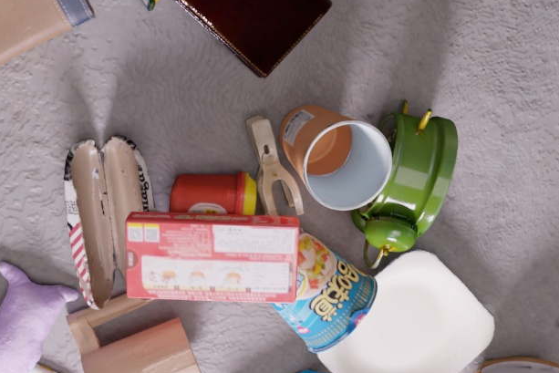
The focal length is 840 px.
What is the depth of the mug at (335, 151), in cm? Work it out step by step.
Endpoints: (283, 152), (391, 152)
True size ≈ 9.8 cm
Size in pixels = 391 - 283 = 108 px
Distance = focal length · true size / size in pixels = 840 · 9.8 / 108 = 76.2 cm
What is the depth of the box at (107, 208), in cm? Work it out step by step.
Endpoints: (76, 143), (101, 307)
True size ≈ 15.4 cm
Size in pixels = √((101 - 76)² + (307 - 143)²) = 166 px
Distance = focal length · true size / size in pixels = 840 · 15.4 / 166 = 77.9 cm
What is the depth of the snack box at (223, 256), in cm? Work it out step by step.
Endpoints: (125, 254), (297, 261)
True size ≈ 15.3 cm
Size in pixels = √((297 - 125)² + (261 - 254)²) = 172 px
Distance = focal length · true size / size in pixels = 840 · 15.3 / 172 = 74.7 cm
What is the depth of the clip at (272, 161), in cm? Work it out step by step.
Endpoints: (249, 117), (278, 214)
True size ≈ 9.8 cm
Size in pixels = √((278 - 249)² + (214 - 117)²) = 101 px
Distance = focal length · true size / size in pixels = 840 · 9.8 / 101 = 81.5 cm
